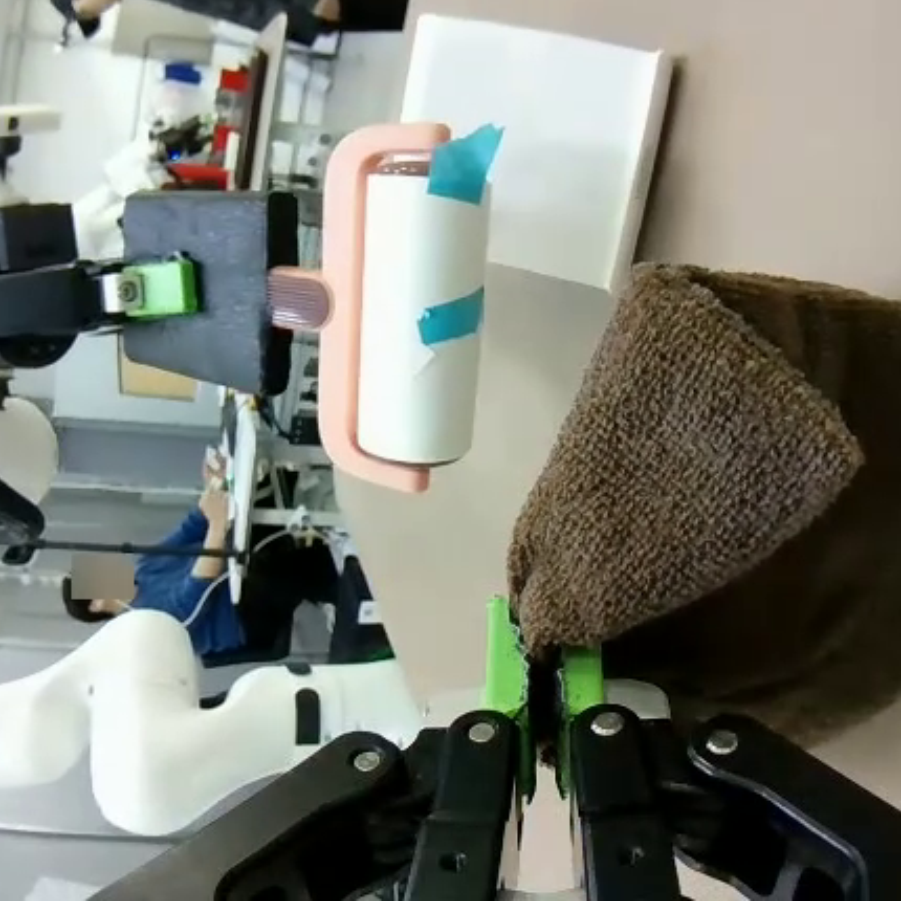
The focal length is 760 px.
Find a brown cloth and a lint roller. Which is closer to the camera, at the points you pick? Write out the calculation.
Brown cloth: at (749, 514), depth ≈ 10.9 cm
Lint roller: at (394, 298), depth ≈ 25.8 cm
Compare the depths: 10.9 < 25.8
Closer to the camera: brown cloth
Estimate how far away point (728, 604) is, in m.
0.14
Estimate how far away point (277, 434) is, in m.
2.24
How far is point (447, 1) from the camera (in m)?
0.55
